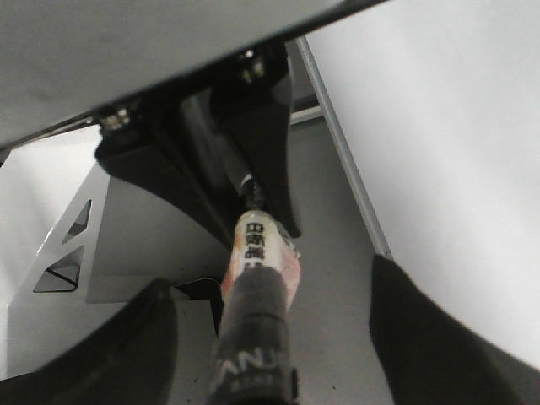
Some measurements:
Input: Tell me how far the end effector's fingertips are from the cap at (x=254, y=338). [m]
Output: 0.025 metres.
